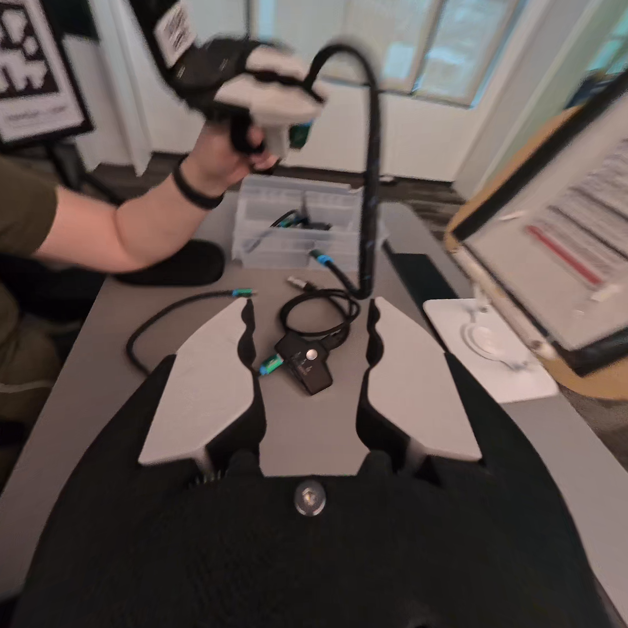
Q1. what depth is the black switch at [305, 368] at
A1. 37.4 centimeters

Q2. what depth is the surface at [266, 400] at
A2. 36.2 centimeters

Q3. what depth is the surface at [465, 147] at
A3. 297.4 centimeters

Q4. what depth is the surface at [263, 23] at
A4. 204.2 centimeters

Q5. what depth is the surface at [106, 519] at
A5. 5.1 centimeters

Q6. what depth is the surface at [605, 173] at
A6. 30.5 centimeters

